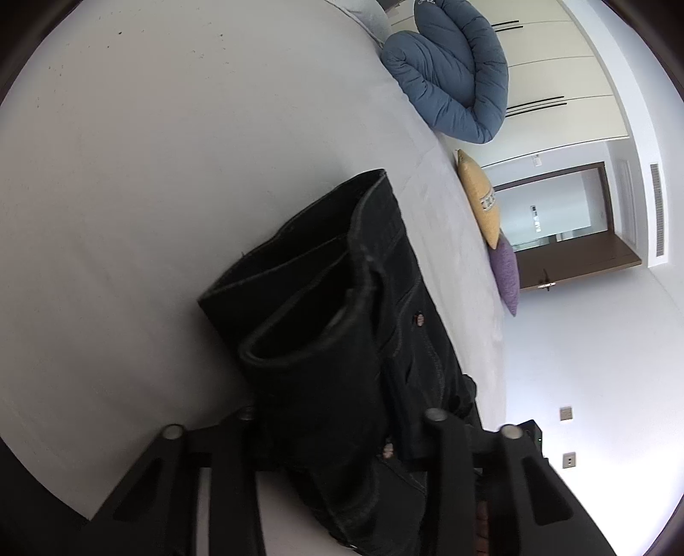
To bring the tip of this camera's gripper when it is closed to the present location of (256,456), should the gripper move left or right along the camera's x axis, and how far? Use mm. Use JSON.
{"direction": "left", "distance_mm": 26}

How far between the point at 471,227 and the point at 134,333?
900 mm

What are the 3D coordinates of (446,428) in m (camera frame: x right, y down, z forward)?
(0.033, 0.042, 0.070)

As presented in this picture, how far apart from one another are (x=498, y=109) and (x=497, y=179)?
2928 mm

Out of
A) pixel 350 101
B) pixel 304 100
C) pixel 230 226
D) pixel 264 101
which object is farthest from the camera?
pixel 350 101

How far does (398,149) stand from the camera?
330 millimetres

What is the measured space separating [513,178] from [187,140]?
3.804 meters

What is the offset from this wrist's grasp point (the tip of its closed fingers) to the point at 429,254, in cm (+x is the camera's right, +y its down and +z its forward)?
(11.2, -8.4, 19.0)

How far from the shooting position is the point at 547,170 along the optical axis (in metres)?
2.378

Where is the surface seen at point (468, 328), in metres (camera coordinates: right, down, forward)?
(0.229, 0.064, 0.434)

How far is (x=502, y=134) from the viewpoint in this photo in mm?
2123

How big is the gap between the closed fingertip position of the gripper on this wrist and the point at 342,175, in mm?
140

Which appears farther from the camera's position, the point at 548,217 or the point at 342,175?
the point at 548,217

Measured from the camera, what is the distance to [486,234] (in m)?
1.049

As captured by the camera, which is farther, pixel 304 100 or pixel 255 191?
pixel 304 100

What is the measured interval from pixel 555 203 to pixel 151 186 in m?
4.239

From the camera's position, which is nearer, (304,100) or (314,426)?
(314,426)

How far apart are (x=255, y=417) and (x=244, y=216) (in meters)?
0.086

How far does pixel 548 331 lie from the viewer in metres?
1.813

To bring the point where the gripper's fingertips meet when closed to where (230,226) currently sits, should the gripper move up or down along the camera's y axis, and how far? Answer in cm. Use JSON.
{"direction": "up", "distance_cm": 6.4}

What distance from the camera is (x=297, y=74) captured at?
0.552 ft

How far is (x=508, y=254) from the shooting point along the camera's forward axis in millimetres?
1075

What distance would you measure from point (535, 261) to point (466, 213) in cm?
245.5

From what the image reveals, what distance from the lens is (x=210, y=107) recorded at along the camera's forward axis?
0.325 ft

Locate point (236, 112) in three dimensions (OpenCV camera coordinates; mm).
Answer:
(-58, -100, 113)

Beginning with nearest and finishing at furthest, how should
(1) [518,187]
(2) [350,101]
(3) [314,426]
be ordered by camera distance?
(3) [314,426]
(2) [350,101]
(1) [518,187]

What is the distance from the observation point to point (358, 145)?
22.6 centimetres
